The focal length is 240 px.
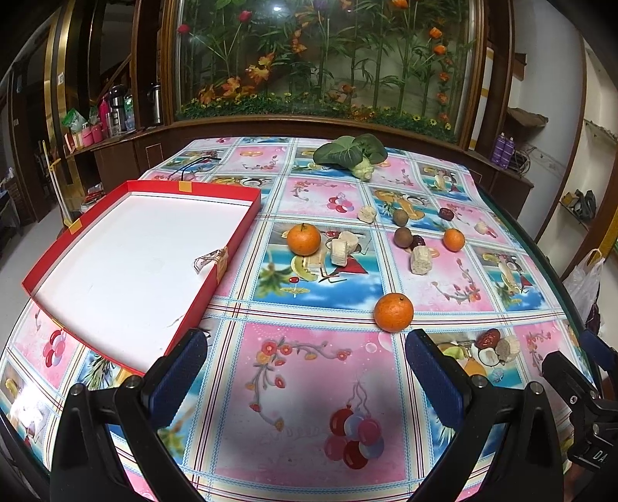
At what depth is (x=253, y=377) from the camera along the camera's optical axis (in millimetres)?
151

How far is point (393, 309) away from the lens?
17.4 cm

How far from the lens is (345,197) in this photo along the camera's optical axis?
36.0 centimetres

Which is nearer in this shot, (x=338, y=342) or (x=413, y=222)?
(x=338, y=342)

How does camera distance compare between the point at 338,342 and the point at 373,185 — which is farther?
the point at 373,185

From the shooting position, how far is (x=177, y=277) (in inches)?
8.19

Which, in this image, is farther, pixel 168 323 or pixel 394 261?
pixel 394 261

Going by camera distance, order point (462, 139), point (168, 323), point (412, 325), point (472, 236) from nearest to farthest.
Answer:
point (168, 323) < point (412, 325) < point (472, 236) < point (462, 139)

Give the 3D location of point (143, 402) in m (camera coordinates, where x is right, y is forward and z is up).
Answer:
(-0.053, 0.054, -0.046)

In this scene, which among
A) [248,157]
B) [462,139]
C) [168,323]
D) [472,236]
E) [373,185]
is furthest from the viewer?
[462,139]

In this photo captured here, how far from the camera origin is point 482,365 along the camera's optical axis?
0.516 ft

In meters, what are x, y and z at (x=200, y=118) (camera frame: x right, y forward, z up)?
(-0.604, 1.082, 0.814)

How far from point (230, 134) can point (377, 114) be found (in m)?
0.81

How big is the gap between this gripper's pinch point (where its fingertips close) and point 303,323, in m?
0.06

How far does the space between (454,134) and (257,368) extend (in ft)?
5.02

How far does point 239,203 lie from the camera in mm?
307

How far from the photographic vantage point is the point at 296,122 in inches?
42.25

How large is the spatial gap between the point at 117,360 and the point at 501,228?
0.60 meters

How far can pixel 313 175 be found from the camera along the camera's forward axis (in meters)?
0.42

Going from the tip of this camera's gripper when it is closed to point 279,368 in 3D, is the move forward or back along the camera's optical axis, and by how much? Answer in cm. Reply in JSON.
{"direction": "forward", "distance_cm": 2.9}

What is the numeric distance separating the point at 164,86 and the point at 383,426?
1.62m

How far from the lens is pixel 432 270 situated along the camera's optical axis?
0.25 meters

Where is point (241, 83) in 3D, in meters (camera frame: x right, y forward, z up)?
(-0.345, 0.976, 0.944)

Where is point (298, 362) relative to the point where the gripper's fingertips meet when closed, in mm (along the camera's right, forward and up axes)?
(-6, 33, -39)

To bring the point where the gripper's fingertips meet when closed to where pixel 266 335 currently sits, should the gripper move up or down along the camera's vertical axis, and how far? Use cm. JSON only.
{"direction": "down", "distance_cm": 2.3}

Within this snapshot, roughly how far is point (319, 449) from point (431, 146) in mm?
1412

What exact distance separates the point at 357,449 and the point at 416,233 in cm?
27.1
